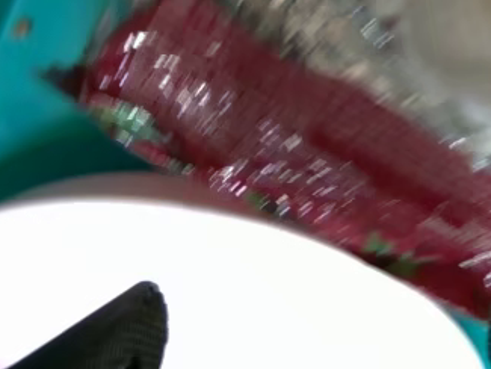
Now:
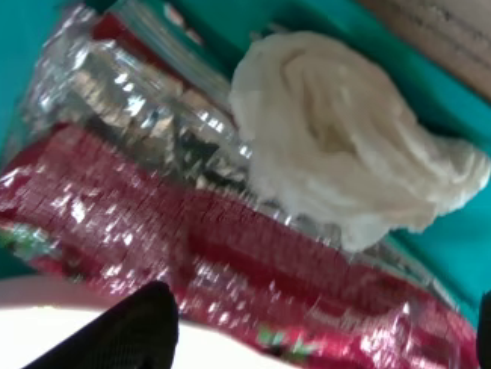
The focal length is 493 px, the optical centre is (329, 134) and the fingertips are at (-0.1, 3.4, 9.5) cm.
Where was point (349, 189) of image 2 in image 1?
out of view
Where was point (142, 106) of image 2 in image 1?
out of view
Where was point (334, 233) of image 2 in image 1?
[472, 130]
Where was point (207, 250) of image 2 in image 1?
[323, 145]
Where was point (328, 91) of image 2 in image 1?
out of view
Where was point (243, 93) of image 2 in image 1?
out of view
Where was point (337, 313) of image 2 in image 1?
[456, 224]
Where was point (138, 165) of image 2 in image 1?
[254, 42]
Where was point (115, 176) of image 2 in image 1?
[229, 54]
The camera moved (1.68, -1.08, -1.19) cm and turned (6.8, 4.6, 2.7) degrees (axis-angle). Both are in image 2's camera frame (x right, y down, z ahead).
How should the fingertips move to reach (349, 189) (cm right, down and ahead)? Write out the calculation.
Same point in image 1: out of view, so can't triangulate
Depth: about 9.4 cm
Right of the camera = (x - centre x) * depth / focal length = (349 - 329) * 9.4 / 493 = 0.4 cm
Down from the camera = (y - centre y) * depth / focal length = (189 - 134) * 9.4 / 493 = 1.0 cm
Offset = (right, down, depth) - fingertips = (0.4, 1.0, 9.4) - (-0.1, 3.4, 9.5) = (0.5, -2.4, -0.1) cm
Would the fingertips close on that exact spot? no
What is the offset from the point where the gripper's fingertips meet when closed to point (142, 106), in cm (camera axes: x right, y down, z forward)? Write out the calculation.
Same point in image 1: out of view, so can't triangulate
Depth: about 9.5 cm
Right of the camera = (x - centre x) * depth / focal length = (142 - 329) * 9.5 / 493 = -3.6 cm
Down from the camera = (y - centre y) * depth / focal length = (106 - 134) * 9.5 / 493 = -0.5 cm
Offset = (right, down, depth) - fingertips = (-3.6, -0.5, 9.5) - (-0.1, 3.4, 9.5) = (-3.5, -3.9, 0.0) cm
Would the fingertips close on that exact spot? no
